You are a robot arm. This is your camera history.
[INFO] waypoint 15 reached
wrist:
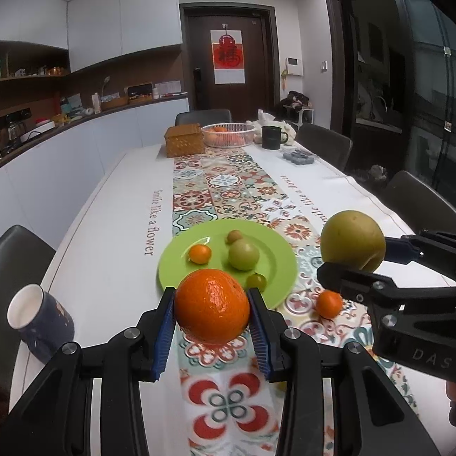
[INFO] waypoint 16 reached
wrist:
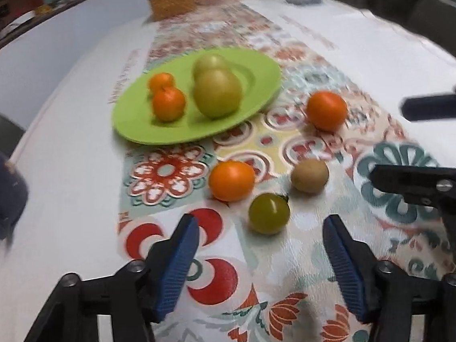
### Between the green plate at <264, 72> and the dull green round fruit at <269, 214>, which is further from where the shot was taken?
the green plate

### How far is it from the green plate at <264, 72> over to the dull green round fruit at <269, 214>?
202 mm

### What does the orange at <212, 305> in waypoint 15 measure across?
35 mm

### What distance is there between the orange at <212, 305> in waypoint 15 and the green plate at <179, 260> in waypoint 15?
268 mm

